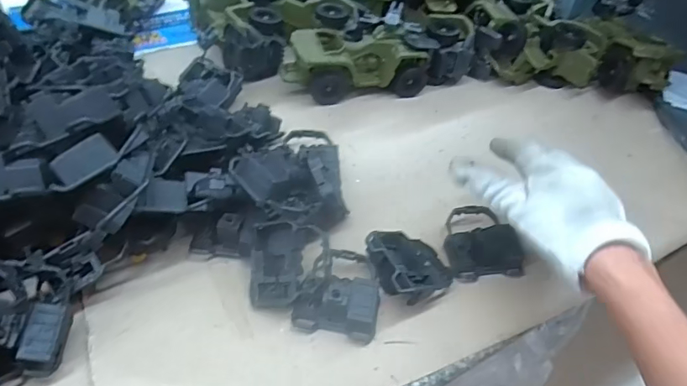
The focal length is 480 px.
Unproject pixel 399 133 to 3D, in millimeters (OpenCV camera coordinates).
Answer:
(70, -75, 606)

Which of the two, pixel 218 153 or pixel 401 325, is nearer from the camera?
pixel 401 325

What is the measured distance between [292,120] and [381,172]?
0.423ft

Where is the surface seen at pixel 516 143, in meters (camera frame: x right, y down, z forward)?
(0.157, -0.044, 0.437)

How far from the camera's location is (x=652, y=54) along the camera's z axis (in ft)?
1.998

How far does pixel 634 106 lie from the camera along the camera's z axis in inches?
26.46

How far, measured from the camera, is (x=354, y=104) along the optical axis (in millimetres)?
645

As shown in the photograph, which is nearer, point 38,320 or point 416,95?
point 38,320

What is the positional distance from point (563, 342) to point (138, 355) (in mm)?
991

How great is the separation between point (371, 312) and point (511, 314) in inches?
5.36

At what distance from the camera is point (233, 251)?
0.440 m

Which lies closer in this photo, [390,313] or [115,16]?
[390,313]

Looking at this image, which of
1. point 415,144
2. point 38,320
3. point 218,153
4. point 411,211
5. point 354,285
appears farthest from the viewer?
point 415,144

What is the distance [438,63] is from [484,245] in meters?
0.296

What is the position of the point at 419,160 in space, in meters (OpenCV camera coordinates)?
(0.090, -0.038, 0.571)

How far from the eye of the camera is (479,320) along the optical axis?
0.423 meters

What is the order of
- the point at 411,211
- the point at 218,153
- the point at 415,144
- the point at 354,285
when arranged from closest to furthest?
1. the point at 354,285
2. the point at 218,153
3. the point at 411,211
4. the point at 415,144

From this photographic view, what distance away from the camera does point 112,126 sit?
14.32 inches

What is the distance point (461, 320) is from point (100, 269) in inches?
11.88

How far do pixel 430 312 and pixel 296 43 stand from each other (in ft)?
1.162

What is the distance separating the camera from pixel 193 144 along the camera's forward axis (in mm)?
434

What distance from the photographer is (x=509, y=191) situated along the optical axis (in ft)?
1.281

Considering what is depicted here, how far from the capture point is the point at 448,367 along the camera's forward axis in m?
0.386
